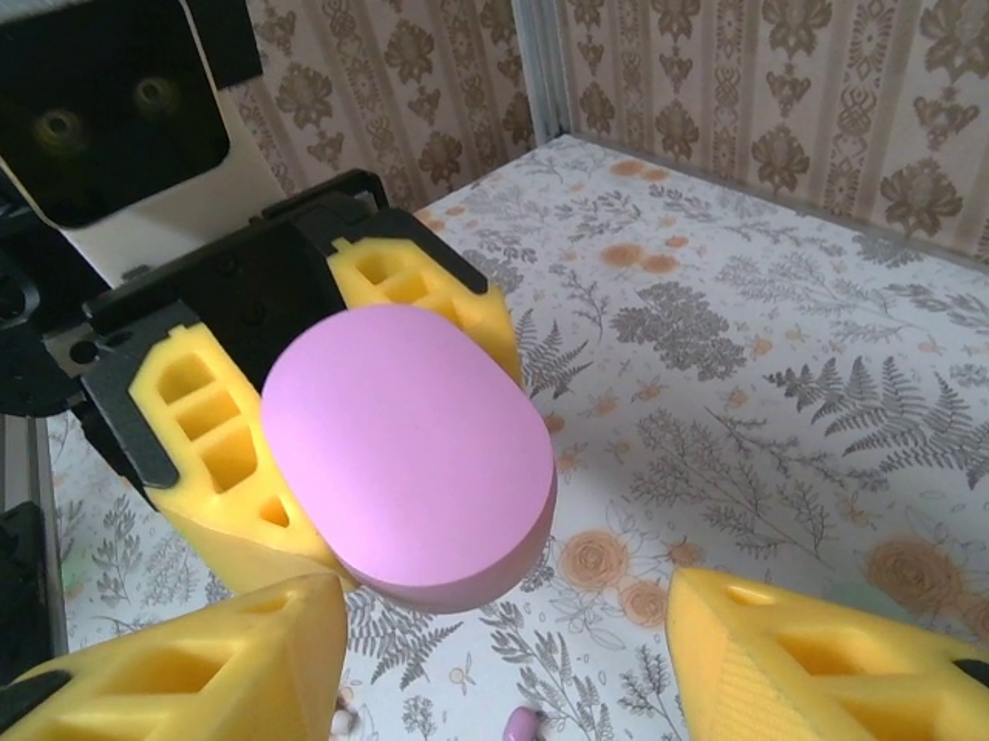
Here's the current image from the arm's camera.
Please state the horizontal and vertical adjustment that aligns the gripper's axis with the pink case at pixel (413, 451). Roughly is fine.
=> 1cm to the left; 2cm up.
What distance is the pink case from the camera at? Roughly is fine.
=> Around 9cm.
